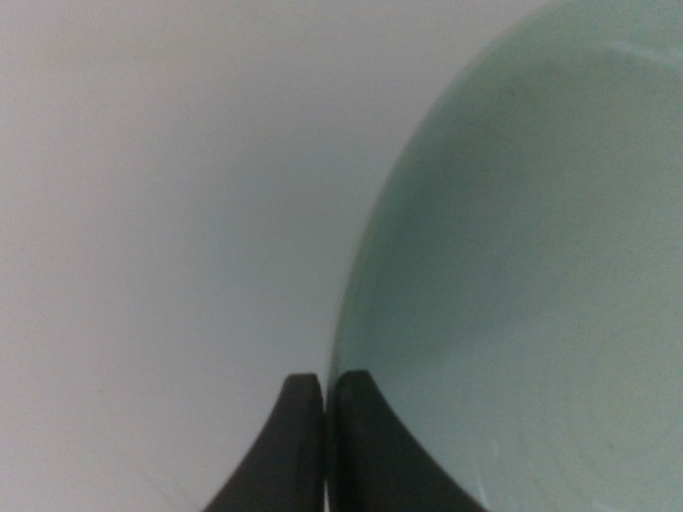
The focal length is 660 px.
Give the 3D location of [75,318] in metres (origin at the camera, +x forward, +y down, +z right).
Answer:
(0.238, 0.023, -0.097)

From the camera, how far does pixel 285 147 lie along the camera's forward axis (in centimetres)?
27.3

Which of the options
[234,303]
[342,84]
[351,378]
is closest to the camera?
[351,378]

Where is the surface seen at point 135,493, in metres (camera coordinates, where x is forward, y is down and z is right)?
(0.234, 0.085, -0.073)

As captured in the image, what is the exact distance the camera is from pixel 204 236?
0.841ft

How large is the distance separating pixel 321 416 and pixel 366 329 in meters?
0.04

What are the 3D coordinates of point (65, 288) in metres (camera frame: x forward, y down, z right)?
(0.239, 0.012, -0.101)

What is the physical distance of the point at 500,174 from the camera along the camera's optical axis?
14.4cm

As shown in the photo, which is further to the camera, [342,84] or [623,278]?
[342,84]

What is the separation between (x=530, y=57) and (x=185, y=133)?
0.15 meters

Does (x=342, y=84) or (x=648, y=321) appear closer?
(x=648, y=321)

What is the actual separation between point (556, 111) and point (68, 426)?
190mm

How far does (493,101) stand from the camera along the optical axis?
0.14 metres

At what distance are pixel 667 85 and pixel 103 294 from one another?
192mm

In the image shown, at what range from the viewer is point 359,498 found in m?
0.09

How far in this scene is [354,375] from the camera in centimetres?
11.6

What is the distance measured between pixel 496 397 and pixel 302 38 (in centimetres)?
19.3

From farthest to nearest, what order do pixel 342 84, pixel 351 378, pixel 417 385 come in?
pixel 342 84 → pixel 417 385 → pixel 351 378

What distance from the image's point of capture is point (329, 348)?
0.867 feet

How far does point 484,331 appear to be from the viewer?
14.4 centimetres

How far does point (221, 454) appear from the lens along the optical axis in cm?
24.5

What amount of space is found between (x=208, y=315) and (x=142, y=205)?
0.161 feet
